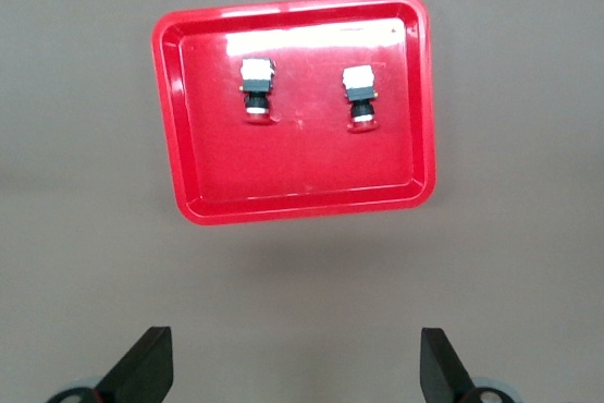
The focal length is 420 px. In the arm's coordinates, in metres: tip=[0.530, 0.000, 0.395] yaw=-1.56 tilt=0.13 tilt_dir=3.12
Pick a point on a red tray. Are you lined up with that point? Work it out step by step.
Red tray: at (300, 165)
Going straight down, the gripper lands at: (317, 159)
Gap right in the picture ≈ -0.022 m
Gap up in the picture ≈ -0.008 m
Picture right, in the arm's axes = (cos(yaw), sin(yaw)) = (cos(-1.56), sin(-1.56)) = (0.011, -1.000)
Picture up, in the arm's axes = (-sin(yaw), cos(yaw)) = (1.000, 0.011)
Move = gap right * picture right + gap up * picture up = -0.022 * (0.011, -1.000) + (-0.008) * (1.000, 0.011) = (-0.008, 0.022) m
New position = tip + move = (0.530, 0.000) + (-0.008, 0.022) = (0.522, 0.022) m
Length of the move = sqrt((-0.008)^2 + 0.022^2) = 0.023 m
Lined up (within 0.02 m)? 0.023 >= 0.02, so no
